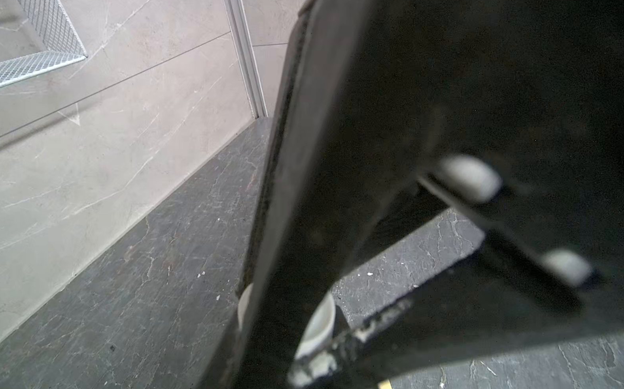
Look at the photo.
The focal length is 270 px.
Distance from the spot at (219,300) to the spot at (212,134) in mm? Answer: 447
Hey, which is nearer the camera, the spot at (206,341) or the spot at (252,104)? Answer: spot at (206,341)
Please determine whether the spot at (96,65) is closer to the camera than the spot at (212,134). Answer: Yes
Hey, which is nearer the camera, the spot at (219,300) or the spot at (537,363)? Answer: spot at (537,363)
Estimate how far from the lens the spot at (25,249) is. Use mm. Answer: 380
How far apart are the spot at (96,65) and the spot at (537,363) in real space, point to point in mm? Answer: 703
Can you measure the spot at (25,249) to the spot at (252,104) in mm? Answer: 599
